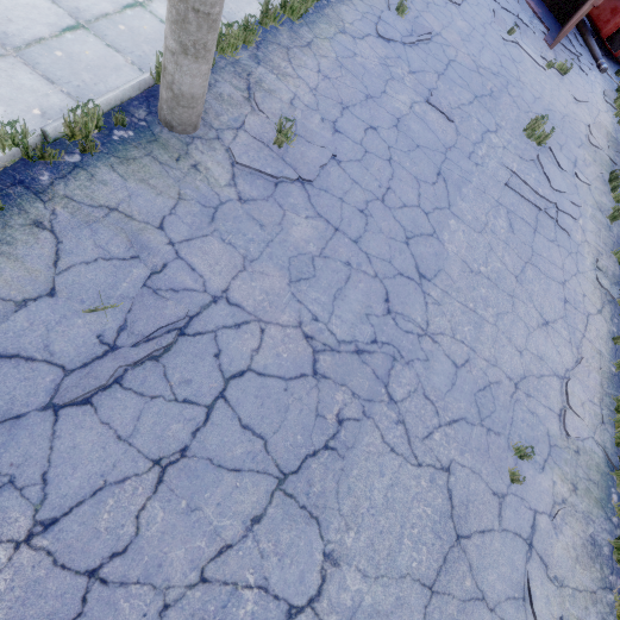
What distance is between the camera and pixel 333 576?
143 inches

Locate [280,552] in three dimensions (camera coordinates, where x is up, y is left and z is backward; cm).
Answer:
(-218, 25, -353)

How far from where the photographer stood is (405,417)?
4.53 m

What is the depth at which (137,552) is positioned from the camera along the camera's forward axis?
3167mm

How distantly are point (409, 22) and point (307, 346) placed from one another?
8.45 m

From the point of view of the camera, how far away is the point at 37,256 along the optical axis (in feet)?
12.1

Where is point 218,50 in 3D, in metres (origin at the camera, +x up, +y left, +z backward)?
(3.75, 1.31, -5.46)

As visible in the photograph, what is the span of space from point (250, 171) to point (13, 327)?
10.0ft

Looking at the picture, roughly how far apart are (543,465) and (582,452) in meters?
0.93

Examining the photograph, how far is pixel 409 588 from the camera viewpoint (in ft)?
12.6

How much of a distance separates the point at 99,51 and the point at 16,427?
14.5 feet

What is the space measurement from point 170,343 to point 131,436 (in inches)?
33.7

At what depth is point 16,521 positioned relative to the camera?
2.98m

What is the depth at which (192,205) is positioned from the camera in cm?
449

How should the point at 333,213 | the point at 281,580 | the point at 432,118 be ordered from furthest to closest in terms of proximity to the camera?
the point at 432,118
the point at 333,213
the point at 281,580

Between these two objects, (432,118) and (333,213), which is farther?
(432,118)

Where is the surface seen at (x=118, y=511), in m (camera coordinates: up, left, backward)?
(-1.60, 1.51, -3.22)

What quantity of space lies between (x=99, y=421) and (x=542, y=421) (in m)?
5.56

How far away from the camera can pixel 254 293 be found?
14.4 ft

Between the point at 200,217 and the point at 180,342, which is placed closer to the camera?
the point at 180,342

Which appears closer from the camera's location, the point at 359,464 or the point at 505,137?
the point at 359,464

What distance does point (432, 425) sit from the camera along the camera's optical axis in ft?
15.2

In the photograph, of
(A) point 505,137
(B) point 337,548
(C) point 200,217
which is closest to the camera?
(B) point 337,548
